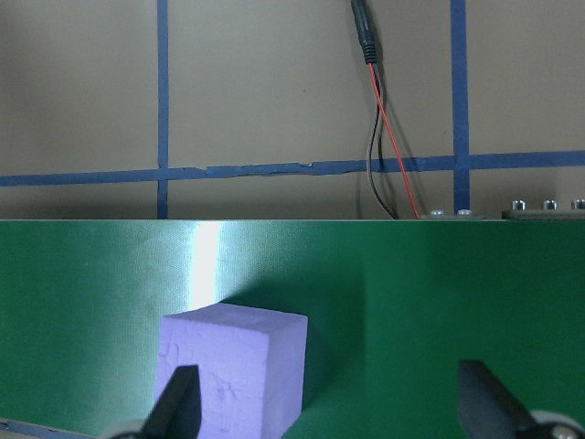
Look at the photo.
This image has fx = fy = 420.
Going by depth from the camera, is pixel [205, 320] the nearer one relative to pixel [403, 46]? True or false?
=> True.
Quick sanity check: pixel [244, 189] more than 20 cm out from the camera? True or false?
=> True.
Give me the depth of pixel [475, 285].
=> About 22.3 cm.
So is pixel [318, 363] further from the camera than 50 cm, would you say? True or false?
=> False.
